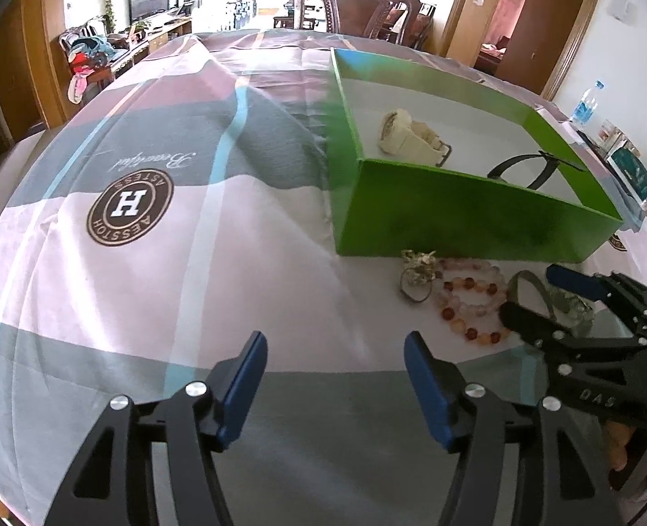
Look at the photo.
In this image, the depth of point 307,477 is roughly 10 centimeters.
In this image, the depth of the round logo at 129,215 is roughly 17 centimeters.
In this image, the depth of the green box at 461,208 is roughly 14 centimeters.
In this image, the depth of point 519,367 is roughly 14 centimeters.
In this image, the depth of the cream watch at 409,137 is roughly 20 centimeters.
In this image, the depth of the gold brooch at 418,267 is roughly 16 centimeters.
